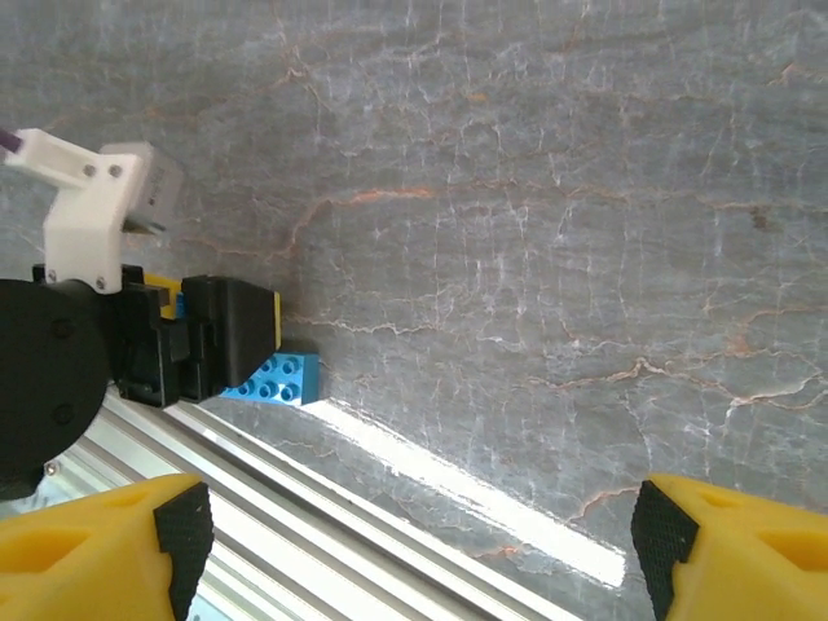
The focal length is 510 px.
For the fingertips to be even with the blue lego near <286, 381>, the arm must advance 19 cm.
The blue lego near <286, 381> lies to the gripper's left.
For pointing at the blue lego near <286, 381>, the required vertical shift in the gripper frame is down.
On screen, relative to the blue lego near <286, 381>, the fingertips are lower.
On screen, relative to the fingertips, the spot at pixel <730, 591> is lower.
